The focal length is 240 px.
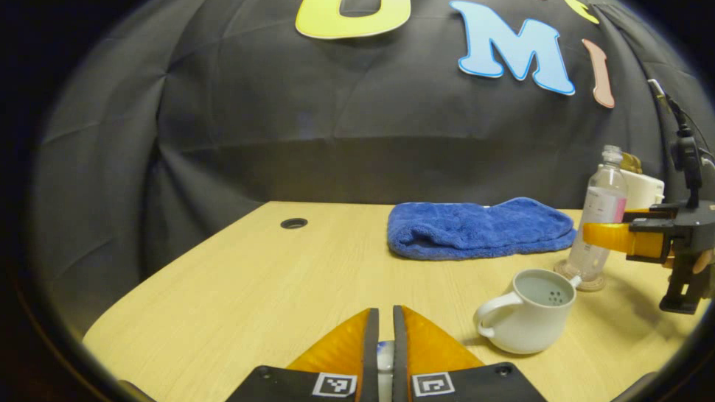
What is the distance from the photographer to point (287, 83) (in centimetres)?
50.4

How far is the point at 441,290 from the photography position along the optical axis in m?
0.251

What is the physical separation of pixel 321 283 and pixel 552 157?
2.169ft

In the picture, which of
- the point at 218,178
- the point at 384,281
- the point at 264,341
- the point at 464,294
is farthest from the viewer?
the point at 218,178

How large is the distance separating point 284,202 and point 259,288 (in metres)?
0.390

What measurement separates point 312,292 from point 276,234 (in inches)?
8.14

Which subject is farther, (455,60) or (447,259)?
(455,60)

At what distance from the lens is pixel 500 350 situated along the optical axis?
143 millimetres

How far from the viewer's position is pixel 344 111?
526mm

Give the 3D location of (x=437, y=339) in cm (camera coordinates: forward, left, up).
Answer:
(9.0, -3.7, -7.6)

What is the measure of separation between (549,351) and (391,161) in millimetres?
518

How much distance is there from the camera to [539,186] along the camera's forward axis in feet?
1.650

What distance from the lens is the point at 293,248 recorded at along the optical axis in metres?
0.375

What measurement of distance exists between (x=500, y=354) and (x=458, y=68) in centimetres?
63.6

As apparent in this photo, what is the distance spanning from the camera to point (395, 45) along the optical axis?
0.464 meters

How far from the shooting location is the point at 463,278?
27.0 centimetres

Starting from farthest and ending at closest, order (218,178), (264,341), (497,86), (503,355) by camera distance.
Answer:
1. (218,178)
2. (497,86)
3. (264,341)
4. (503,355)

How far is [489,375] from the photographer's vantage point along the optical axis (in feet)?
0.166

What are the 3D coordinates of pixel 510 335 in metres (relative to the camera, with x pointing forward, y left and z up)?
(0.130, -0.120, -0.124)

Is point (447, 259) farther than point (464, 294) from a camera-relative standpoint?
Yes

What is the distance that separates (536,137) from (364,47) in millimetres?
518

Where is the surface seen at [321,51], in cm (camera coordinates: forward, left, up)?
(47.6, 10.2, 42.3)

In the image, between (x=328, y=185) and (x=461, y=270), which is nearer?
(x=461, y=270)
